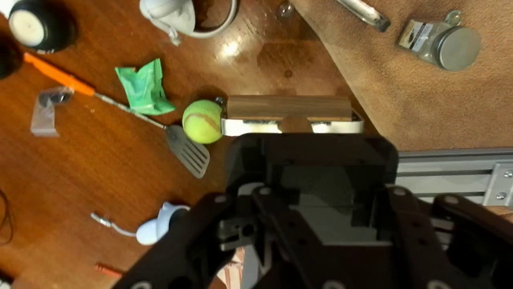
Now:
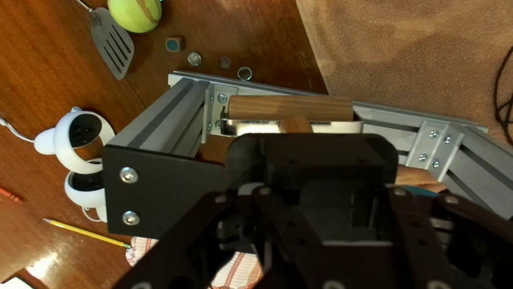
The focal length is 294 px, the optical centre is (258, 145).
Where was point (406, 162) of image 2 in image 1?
[483, 202]
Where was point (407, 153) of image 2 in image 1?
[483, 193]
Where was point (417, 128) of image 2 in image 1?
[490, 170]
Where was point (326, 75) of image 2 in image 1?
[386, 135]
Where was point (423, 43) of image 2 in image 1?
[481, 89]
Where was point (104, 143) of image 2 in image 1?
hidden
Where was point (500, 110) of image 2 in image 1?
out of view
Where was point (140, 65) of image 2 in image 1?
[213, 159]
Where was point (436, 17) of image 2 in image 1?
[491, 64]
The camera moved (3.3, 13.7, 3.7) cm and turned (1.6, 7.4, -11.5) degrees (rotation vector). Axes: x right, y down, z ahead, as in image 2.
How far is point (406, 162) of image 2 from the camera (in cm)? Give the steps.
In image 1: (483, 202)
Lens distortion: small
Without the rotation = (483, 202) rotated by (-1.6, -7.4, 11.5) degrees = (415, 243)
Disparity in y = 243 − 162 = 81 px
Pixels from centre = 243 − 145 = 98 px
Depth = (focal length × move down − pixels from centre × move ahead) / disparity = (294 × 13.7 − 98 × 3.7) / 81 = (4027.8 − 362.6) / 81 = 3665.2 / 81 = 45.2 cm
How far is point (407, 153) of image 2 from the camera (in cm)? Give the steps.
In image 1: (483, 193)
Lens distortion: small
Without the rotation = (483, 193) rotated by (-1.6, -7.4, 11.5) degrees = (416, 234)
Disparity in y = 234 − 153 = 81 px
Pixels from centre = 234 − 145 = 89 px
Depth = (focal length × move down − pixels from centre × move ahead) / disparity = (294 × 13.7 − 89 × 3.7) / 81 = (4027.8 − 329.3) / 81 = 3698.5 / 81 = 45.7 cm
